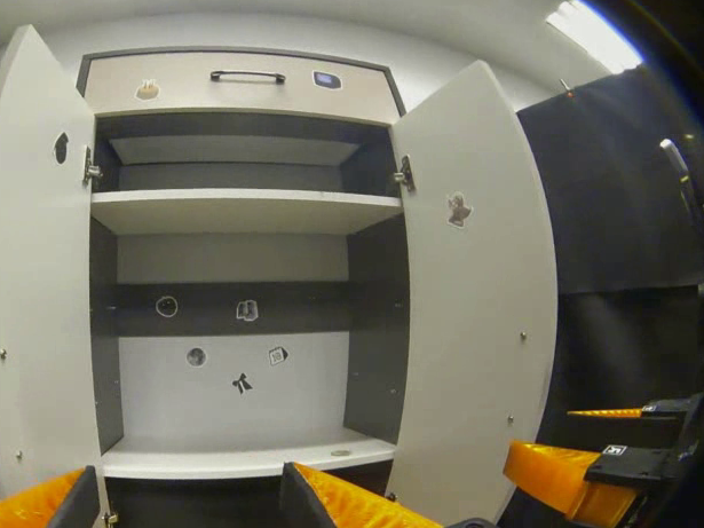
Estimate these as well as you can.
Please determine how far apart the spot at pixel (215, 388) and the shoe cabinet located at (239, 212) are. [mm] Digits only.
406

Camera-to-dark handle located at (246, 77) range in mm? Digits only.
470

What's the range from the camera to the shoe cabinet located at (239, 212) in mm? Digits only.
511

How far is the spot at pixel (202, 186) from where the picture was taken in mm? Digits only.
666

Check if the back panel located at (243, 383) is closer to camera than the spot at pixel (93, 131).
Nope

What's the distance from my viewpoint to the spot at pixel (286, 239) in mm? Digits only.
738

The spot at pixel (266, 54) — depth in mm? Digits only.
494

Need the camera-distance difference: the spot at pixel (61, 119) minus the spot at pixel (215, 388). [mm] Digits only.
-378

